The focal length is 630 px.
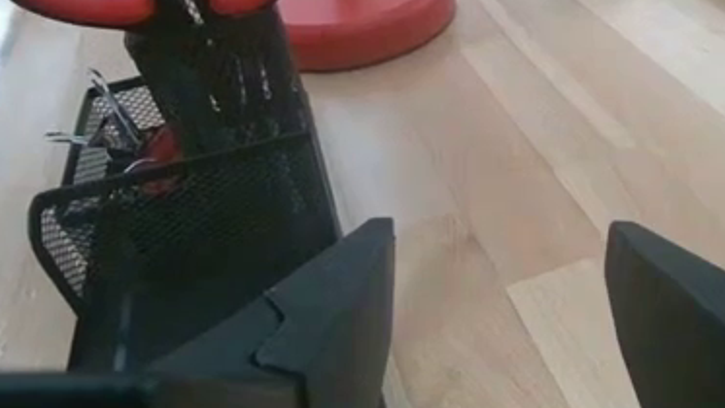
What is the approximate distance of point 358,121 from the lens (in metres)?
0.336

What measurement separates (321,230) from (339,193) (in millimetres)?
37

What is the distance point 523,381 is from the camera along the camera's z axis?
0.686ft

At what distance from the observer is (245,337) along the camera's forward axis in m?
0.070

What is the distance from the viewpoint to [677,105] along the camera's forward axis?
0.298 metres

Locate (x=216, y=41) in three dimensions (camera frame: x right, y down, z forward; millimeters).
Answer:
(-49, -56, 222)

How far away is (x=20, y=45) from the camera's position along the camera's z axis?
478mm

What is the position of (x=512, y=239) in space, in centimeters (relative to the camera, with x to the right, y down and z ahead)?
(6.2, 1.5, 25.6)

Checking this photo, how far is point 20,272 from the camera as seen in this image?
296mm

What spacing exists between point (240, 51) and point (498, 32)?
206 millimetres

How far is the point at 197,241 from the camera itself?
26.6 centimetres

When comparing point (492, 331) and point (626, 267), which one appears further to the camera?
point (492, 331)

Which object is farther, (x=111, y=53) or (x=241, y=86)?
(x=111, y=53)

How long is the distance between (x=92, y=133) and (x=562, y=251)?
21.5 cm

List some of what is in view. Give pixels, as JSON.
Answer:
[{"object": "black mesh organizer", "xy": [193, 208]}]

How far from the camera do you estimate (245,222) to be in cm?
26.4

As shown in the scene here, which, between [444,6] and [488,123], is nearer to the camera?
[488,123]

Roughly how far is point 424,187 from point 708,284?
21.6 centimetres
